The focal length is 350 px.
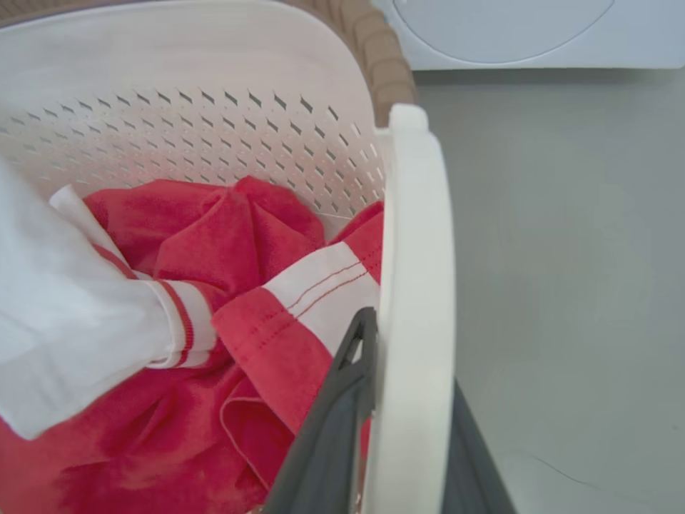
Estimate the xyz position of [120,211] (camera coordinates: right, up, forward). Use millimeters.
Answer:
(-123, 25, 205)

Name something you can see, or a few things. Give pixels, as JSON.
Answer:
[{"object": "white washing machine", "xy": [533, 32]}]

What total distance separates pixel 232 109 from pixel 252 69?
0.088 ft

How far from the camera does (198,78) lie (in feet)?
0.533

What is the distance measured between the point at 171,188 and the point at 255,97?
0.265ft

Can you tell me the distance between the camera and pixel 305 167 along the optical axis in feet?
0.602

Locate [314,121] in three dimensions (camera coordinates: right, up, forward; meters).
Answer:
(-0.012, 0.061, 0.159)

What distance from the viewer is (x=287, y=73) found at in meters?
0.146

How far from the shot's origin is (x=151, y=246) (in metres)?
0.197

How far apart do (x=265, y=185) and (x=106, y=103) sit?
0.086 metres

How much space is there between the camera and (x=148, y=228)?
20.0 cm

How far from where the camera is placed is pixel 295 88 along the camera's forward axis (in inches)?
5.92

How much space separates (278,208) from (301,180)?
0.064 ft

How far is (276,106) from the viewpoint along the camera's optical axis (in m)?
0.163

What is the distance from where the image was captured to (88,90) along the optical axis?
17.6 centimetres
